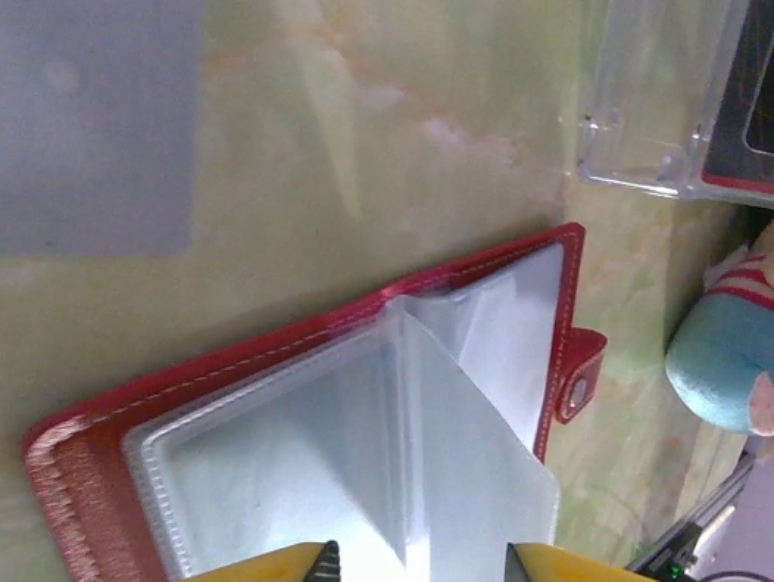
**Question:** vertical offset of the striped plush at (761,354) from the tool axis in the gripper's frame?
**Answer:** down 53 millimeters

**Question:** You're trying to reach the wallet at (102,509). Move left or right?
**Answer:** left

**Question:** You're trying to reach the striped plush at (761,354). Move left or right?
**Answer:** right

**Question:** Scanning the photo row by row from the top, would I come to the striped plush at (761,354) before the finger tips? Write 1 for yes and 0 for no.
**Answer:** 1

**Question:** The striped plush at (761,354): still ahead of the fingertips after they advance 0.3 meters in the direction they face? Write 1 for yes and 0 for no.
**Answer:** 0

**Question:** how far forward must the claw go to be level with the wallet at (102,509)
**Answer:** 5 millimeters

